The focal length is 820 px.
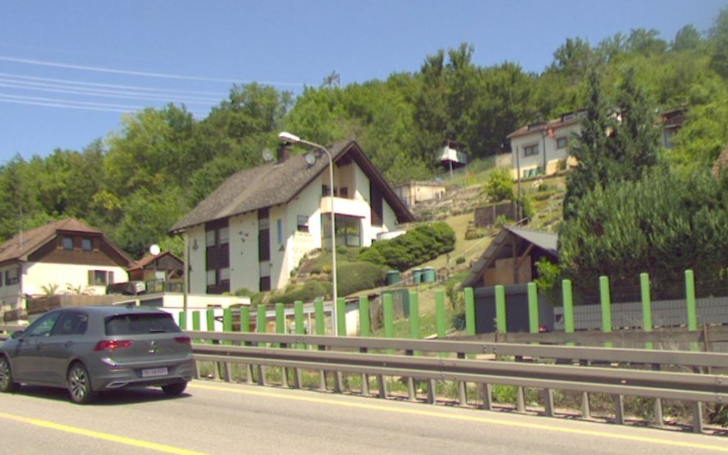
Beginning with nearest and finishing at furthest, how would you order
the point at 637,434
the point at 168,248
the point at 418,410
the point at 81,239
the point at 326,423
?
the point at 637,434 < the point at 326,423 < the point at 418,410 < the point at 81,239 < the point at 168,248

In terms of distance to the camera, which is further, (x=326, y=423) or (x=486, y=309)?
(x=486, y=309)

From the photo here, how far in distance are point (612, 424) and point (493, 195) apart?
5873cm

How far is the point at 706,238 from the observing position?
17.9 m

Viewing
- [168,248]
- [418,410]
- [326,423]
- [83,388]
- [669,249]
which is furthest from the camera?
[168,248]

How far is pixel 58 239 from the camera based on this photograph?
70.8 meters

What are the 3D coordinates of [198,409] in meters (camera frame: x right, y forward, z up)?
(-2.39, 12.04, -2.58)

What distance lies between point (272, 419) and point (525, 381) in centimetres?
333

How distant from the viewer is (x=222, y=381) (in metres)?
11.9

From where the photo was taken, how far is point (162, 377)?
11.1 m

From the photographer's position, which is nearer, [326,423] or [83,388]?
[326,423]

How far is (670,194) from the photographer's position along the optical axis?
63.9 ft

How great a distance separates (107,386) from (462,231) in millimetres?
54141

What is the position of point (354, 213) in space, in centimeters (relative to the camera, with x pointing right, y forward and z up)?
(-54, 5698, 88)

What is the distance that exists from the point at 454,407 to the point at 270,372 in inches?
214

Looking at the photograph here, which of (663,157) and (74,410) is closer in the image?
(74,410)

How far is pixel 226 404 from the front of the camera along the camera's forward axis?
491 inches

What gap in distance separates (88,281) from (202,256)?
642 inches

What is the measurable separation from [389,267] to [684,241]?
34534 millimetres

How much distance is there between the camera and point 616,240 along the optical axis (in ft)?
64.1

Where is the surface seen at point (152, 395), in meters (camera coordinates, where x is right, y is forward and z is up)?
(-2.82, 11.17, -2.21)

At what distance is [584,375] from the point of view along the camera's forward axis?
392 inches

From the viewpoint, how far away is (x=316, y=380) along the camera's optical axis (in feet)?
49.5
